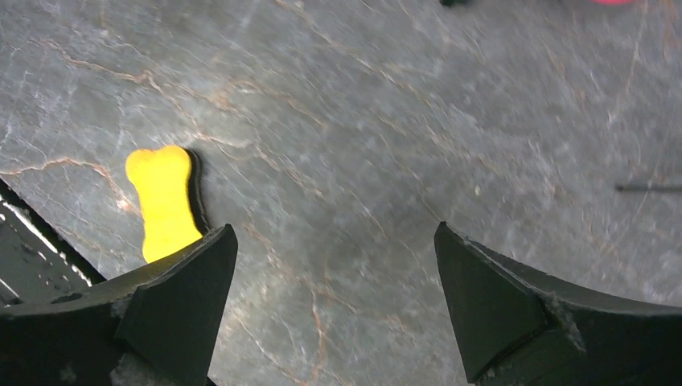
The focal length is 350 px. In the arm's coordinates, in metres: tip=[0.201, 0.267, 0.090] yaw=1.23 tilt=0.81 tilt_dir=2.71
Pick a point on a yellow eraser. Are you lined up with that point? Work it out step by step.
Yellow eraser: at (157, 168)
Spot straight below the gripper: (325, 209)
Offset right in the image ≈ -0.100 m
Offset up in the image ≈ 0.027 m
Image right, in the arm's axes = (cos(yaw), sin(yaw)) = (cos(1.23), sin(1.23)) = (0.334, 0.942)
Image up, in the arm's axes = (-sin(yaw), cos(yaw)) = (-0.942, 0.334)
Move = offset right × image right + offset up × image up = -0.100 × (0.334, 0.942) + 0.027 × (-0.942, 0.334) = (-0.059, -0.085) m
Goal = tip + move = (0.201, 0.267) + (-0.059, -0.085) = (0.142, 0.182) m
Length of the move = √((-0.059)² + (-0.085)²) = 0.103 m
Lined up (within 0.02 m)? 0.103 ≥ 0.02, so no
